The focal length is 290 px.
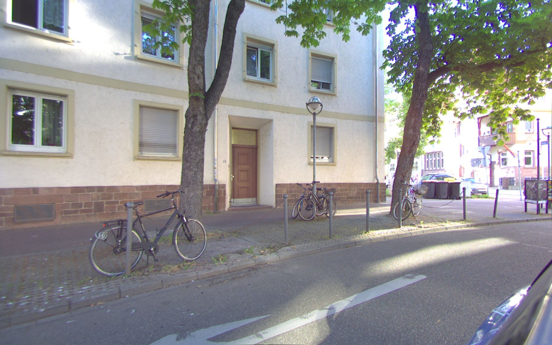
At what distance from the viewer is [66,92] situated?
303 inches

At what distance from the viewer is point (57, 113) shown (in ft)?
26.5

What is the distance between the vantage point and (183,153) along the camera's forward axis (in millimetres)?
6200

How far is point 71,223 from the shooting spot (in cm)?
760

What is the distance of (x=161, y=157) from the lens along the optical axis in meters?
9.11

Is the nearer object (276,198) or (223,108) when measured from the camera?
(223,108)

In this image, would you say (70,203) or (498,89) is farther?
(498,89)

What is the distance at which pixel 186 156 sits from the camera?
6.13m

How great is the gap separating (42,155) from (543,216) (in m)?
15.6

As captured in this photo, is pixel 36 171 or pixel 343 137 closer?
pixel 36 171

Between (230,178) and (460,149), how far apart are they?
40168mm

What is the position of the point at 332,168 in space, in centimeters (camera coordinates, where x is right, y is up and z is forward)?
(268, 5, 1263)

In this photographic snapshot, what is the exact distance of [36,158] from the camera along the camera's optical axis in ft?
24.0

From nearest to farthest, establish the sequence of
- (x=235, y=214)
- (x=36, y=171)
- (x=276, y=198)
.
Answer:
(x=36, y=171) < (x=235, y=214) < (x=276, y=198)

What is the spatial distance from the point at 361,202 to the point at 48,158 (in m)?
11.6

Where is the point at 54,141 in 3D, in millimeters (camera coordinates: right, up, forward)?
(-6114, 760, 8024)

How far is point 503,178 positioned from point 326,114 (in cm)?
2948

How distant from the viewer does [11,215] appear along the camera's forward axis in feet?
22.8

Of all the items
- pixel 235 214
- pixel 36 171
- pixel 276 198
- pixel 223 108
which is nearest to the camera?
pixel 36 171

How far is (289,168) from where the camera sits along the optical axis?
1172cm

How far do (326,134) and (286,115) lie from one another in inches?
85.2

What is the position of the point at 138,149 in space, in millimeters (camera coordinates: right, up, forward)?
(-4180, 601, 8929)

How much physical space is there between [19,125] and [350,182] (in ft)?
43.9
